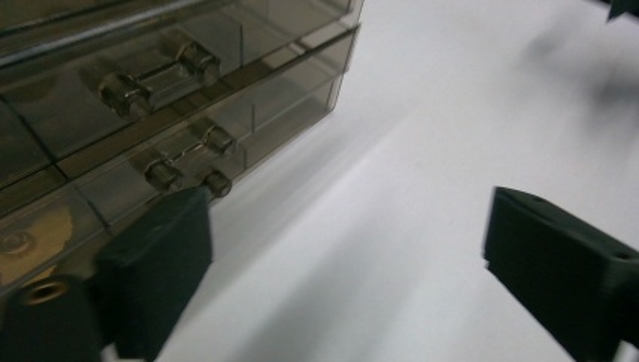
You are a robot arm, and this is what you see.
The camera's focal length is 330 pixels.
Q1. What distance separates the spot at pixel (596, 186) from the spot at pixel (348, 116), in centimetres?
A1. 19.0 cm

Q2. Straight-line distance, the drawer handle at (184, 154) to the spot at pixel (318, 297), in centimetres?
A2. 9.0 cm

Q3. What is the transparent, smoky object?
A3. It is a set of stacked plastic drawers.

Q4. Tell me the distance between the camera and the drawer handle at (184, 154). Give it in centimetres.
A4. 13.0 cm

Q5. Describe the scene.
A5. A see-through, smoky-tinted set of stacked drawers sits on a plain white surface at the upper left. Two dark gripper fingers reach in from the lower left and right edges. Most of the rest of the view is empty white surface, with a blurry dark shape and shadow at the upper right.

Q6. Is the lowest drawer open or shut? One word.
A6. Shut

